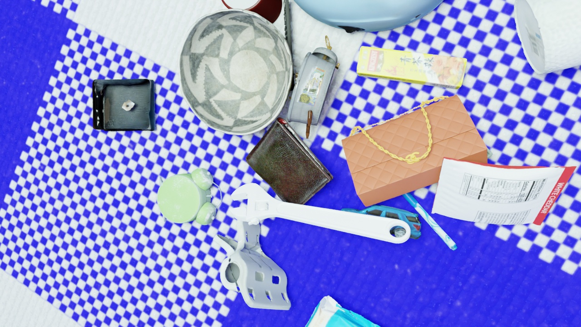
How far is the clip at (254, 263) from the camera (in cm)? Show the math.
Endpoints: (238, 221), (285, 310)
True span ≈ 15.2 cm
Span in pixels = √((285 − 238)² + (310 − 221)²) = 101 px
Focal length ≈ 420 px
Depth = focal length × true span / span in pixels = 420 × 15.2 / 101 = 63.2 cm
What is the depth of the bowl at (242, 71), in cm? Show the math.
Endpoints: (235, 9), (235, 135)
True span ≈ 18.8 cm
Span in pixels = 135 − 9 = 126 px
Depth = focal length × true span / span in pixels = 420 × 18.8 / 126 = 62.7 cm
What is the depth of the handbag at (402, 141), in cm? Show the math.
Endpoints: (351, 176), (476, 127)
True span ≈ 18.7 cm
Span in pixels = √((476 − 351)² + (176 − 127)²) = 134 px
Depth = focal length × true span / span in pixels = 420 × 18.7 / 134 = 58.6 cm
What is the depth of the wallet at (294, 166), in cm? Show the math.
Endpoints: (262, 136), (315, 194)
True span ≈ 11.9 cm
Span in pixels = √((315 − 262)² + (194 − 136)²) = 79 px
Depth = focal length × true span / span in pixels = 420 × 11.9 / 79 = 63.3 cm
